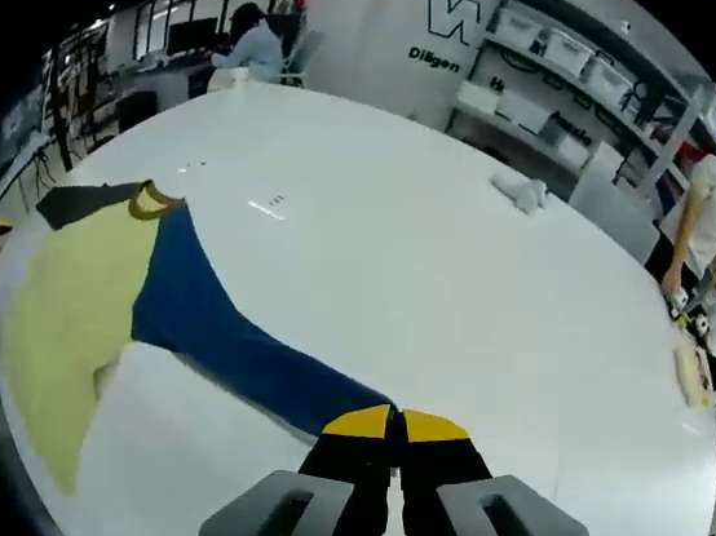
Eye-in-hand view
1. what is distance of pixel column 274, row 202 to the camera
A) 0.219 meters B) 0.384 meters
B) 0.384 meters
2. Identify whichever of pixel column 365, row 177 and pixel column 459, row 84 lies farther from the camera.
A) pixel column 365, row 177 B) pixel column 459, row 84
B) pixel column 459, row 84
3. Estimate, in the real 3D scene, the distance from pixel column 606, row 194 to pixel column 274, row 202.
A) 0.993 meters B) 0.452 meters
A) 0.993 meters
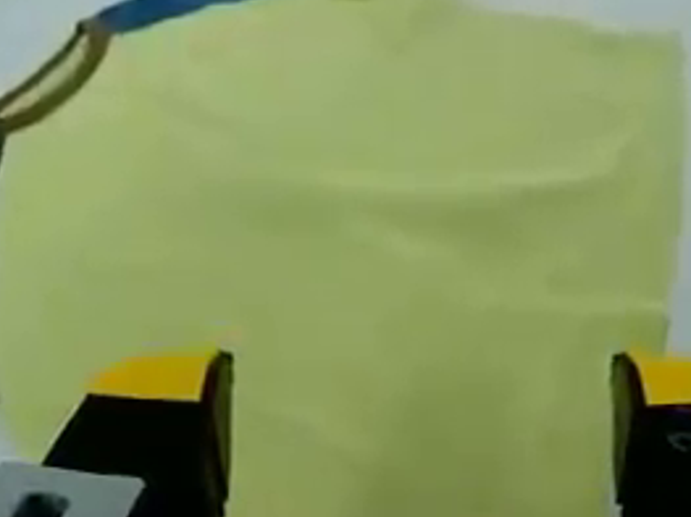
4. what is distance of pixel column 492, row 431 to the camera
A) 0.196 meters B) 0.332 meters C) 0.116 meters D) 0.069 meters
A) 0.196 meters
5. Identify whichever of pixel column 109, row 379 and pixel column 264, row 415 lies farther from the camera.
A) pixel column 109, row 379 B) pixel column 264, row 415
B) pixel column 264, row 415
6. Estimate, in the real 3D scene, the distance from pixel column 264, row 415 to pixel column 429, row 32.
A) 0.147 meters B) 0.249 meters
B) 0.249 meters
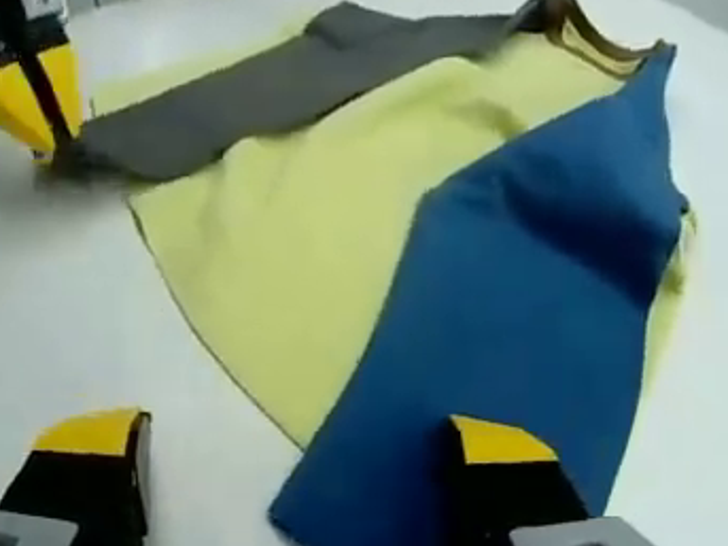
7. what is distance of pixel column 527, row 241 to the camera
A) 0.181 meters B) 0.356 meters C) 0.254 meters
A) 0.181 meters
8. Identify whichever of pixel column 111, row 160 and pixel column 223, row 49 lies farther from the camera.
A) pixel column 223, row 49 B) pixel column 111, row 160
A) pixel column 223, row 49
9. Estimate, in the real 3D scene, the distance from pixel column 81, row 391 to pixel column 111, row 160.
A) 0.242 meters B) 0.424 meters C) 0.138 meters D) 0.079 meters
C) 0.138 meters
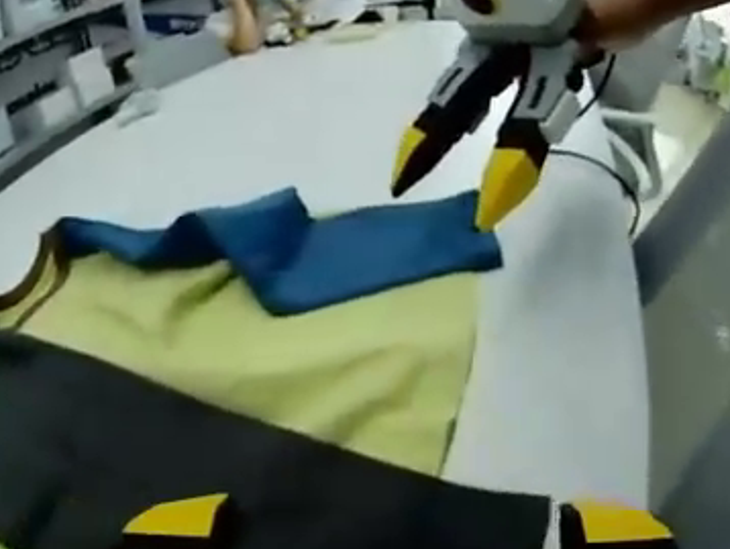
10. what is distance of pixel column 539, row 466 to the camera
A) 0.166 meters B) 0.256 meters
A) 0.166 meters
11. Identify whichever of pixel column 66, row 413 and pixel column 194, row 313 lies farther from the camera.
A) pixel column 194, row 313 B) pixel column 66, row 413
A) pixel column 194, row 313
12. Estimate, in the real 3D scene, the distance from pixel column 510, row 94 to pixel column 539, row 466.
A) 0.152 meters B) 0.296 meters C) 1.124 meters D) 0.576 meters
D) 0.576 meters
